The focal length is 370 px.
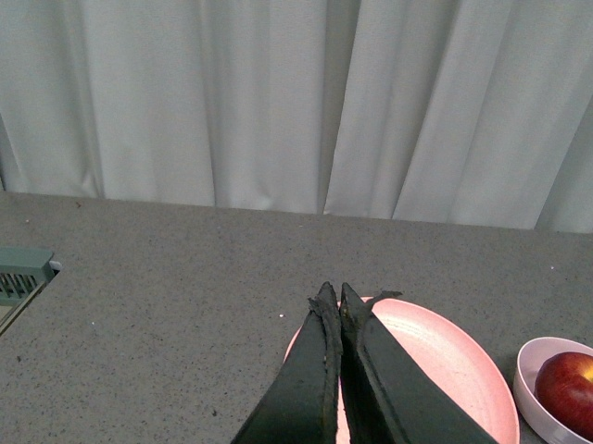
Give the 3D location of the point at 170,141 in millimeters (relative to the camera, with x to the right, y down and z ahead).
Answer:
(-211, -146, 625)

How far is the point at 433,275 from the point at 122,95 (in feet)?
1.836

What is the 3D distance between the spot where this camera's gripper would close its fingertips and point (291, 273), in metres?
0.444

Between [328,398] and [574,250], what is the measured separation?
0.754m

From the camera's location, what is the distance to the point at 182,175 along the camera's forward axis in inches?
25.97

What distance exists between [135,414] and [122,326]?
0.402 ft

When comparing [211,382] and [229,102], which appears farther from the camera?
[229,102]

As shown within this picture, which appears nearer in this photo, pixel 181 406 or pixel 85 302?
pixel 181 406

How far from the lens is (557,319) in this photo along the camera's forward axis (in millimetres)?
499

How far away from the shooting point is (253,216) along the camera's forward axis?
2.191ft

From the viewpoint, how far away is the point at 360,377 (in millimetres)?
74

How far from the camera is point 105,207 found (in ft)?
2.178

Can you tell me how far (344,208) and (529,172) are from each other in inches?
12.60

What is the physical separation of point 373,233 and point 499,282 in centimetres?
20.7

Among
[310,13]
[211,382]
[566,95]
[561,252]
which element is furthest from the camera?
[561,252]

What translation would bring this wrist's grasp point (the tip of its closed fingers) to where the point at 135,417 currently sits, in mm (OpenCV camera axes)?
(-164, 164, 251)

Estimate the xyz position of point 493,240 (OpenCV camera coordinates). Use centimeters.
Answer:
(35.0, 2.2, 65.2)

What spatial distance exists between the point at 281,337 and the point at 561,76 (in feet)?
1.802

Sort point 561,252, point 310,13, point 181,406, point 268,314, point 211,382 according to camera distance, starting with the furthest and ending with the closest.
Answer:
point 561,252
point 310,13
point 268,314
point 211,382
point 181,406

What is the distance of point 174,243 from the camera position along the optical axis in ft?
1.930

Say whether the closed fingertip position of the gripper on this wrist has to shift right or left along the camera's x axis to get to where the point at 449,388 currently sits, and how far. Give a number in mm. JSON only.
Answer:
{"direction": "right", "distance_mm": 154}

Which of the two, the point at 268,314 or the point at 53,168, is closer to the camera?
the point at 268,314

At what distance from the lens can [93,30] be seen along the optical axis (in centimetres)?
53.0

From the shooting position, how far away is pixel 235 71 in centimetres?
56.0

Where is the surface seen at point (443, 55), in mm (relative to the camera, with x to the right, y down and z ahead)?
(211, -248, 525)

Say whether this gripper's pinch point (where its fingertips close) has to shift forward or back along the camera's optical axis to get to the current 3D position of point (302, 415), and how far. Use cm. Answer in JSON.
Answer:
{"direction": "back", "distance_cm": 4.3}

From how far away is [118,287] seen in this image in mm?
500
